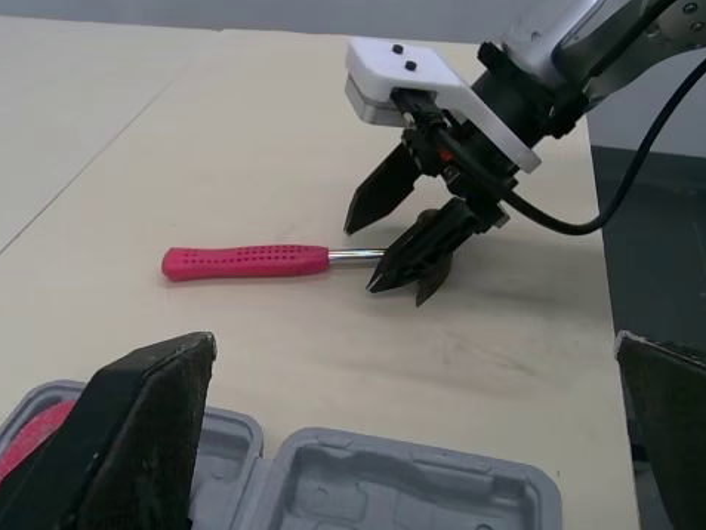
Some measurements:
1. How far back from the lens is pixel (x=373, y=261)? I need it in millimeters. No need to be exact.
367 millimeters
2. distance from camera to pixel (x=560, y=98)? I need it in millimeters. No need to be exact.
288 millimeters
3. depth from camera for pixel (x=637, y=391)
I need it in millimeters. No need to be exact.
95 millimeters
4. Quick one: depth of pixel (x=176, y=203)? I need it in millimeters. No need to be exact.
424 millimeters
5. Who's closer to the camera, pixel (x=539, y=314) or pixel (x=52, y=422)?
Pixel (x=52, y=422)
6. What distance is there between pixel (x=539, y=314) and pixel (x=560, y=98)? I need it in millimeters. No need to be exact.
120 millimeters
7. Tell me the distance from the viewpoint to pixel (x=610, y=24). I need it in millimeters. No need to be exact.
262 millimeters
